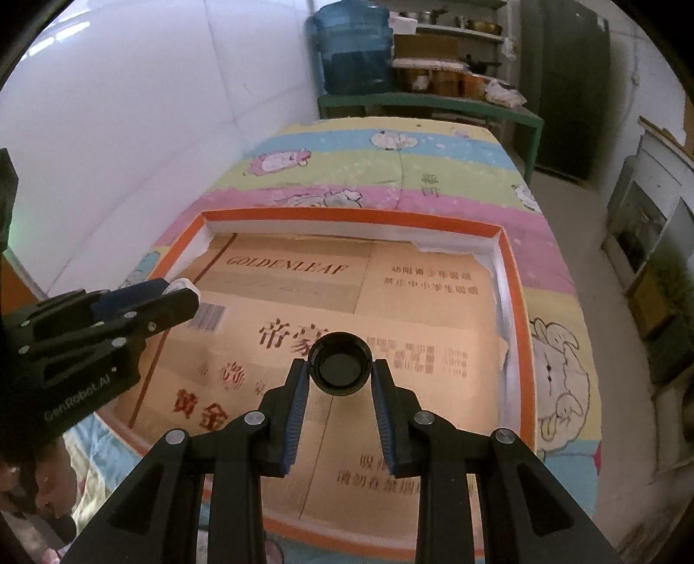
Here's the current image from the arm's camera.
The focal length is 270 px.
1. Which is further into the scene, the tray at x=514, y=305 or the black cap at x=341, y=363?
The tray.
2. Which is further into the scene, the spot at pixel x=146, y=219 or the spot at pixel x=389, y=242?
The spot at pixel x=146, y=219.
3. Which is further into the scene, the spot at pixel x=333, y=254 or the spot at pixel x=422, y=448?
The spot at pixel x=333, y=254.
4. Which is further into the scene, the spot at pixel x=550, y=349 or the spot at pixel x=247, y=160?
The spot at pixel x=247, y=160.
